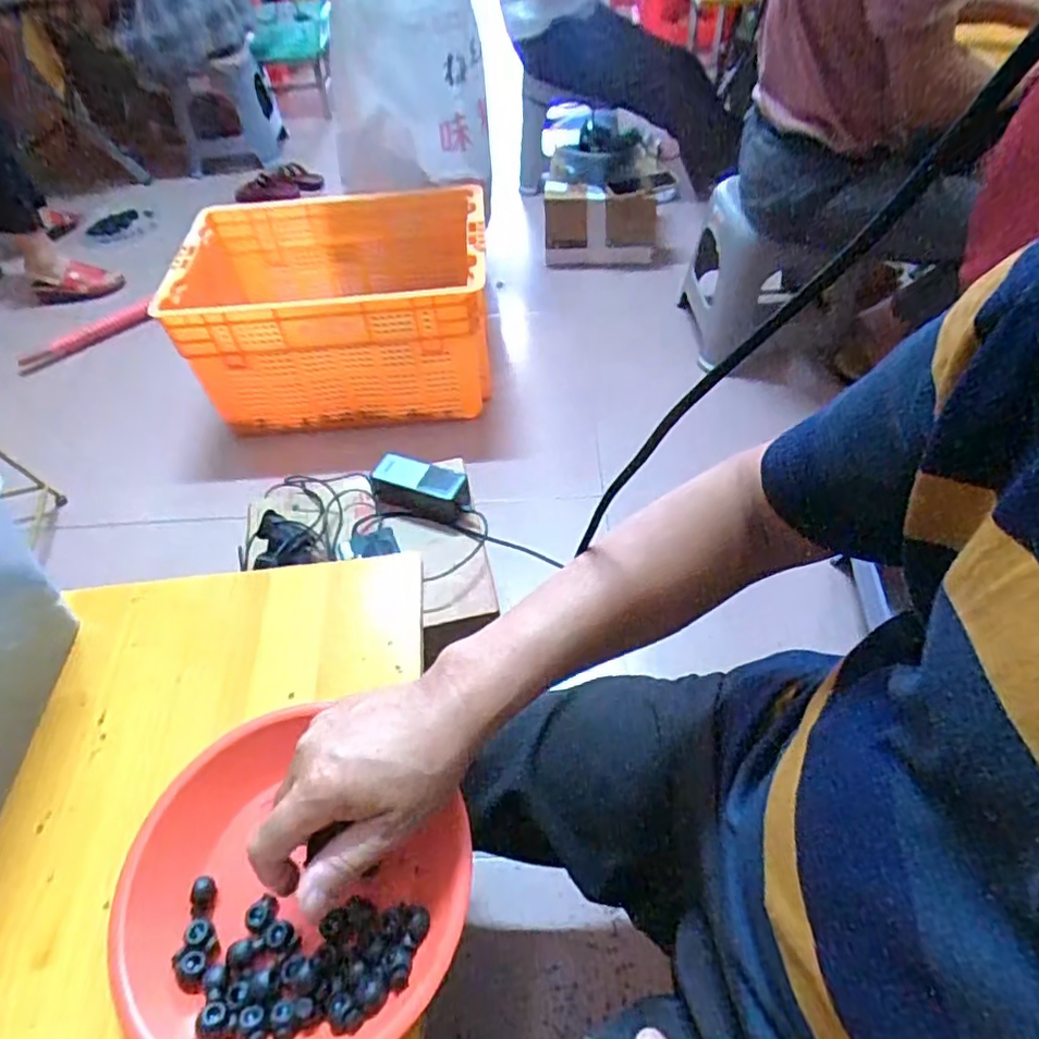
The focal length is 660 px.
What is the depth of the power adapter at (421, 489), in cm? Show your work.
Edge pixels: (371, 472), (471, 502)
Real size ≈ 14.3 cm
Size in the image = sqrt((471 - 371)^2 + (502 - 472)^2) = 104 px
Distance = focal length * real size / size in the image = 660 * 14.3 / 104 = 90.8 cm
